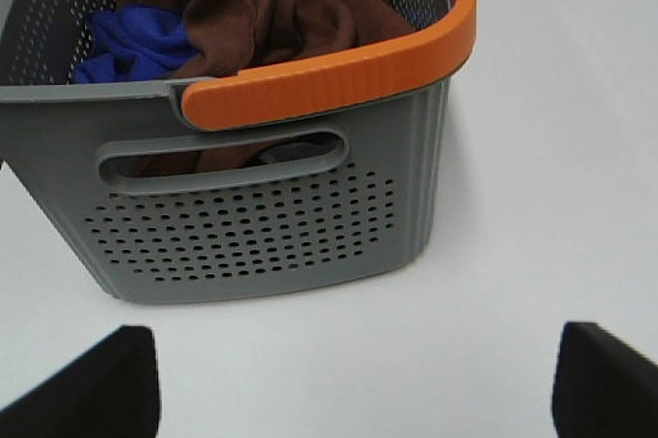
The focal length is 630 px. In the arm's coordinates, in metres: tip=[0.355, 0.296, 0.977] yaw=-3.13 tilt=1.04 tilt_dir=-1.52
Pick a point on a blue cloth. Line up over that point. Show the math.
Blue cloth: pixel (138, 43)
Going straight down, the gripper lands: below the picture
Error right in the picture ≈ -0.165 m
Error up in the picture ≈ 0.332 m
Picture right, in the arm's axes = (cos(yaw), sin(yaw)) = (cos(-3.13), sin(-3.13)) = (-1.000, -0.012)
Picture up, in the arm's axes = (-sin(yaw), cos(yaw)) = (0.012, -1.000)
Move = error right * picture right + error up * picture up = -0.165 * (-1.000, -0.012) + 0.332 * (0.012, -1.000) = (0.169, -0.330) m
Target = tip + move = (0.355, 0.296) + (0.169, -0.330) = (0.524, -0.034) m
Length of the move = sqrt(0.169^2 + (-0.330)^2) = 0.371 m
Lined up before moving (within 0.02 m)? 0.371 >= 0.02, so no
